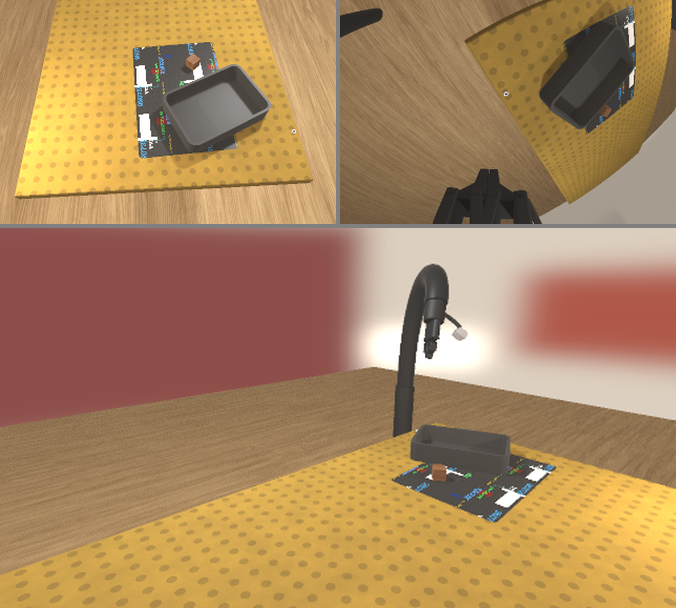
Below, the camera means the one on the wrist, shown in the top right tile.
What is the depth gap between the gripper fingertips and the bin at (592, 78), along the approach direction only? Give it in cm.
32.2
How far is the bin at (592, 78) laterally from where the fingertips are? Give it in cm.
right by 22.8
